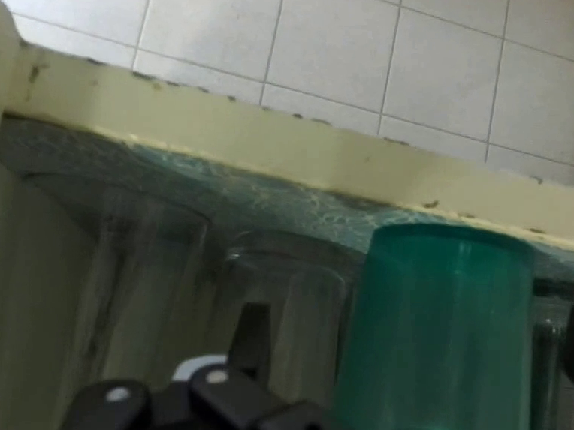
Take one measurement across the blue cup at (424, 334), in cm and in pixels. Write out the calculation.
True size ~ 6.9 cm
Endpoints: (346, 332), (531, 339)
Size in the image = sqrt((531 - 346)**2 + (339 - 332)**2) = 185 px
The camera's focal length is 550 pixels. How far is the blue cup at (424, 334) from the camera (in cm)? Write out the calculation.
Depth = focal length * true size / size in the image = 550 * 6.9 / 185 = 20.5 cm
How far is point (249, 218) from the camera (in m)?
0.243
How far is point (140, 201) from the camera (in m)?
0.237
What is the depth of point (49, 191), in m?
0.264
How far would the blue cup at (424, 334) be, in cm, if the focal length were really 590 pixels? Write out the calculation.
Depth = focal length * true size / size in the image = 590 * 6.9 / 185 = 22.0 cm
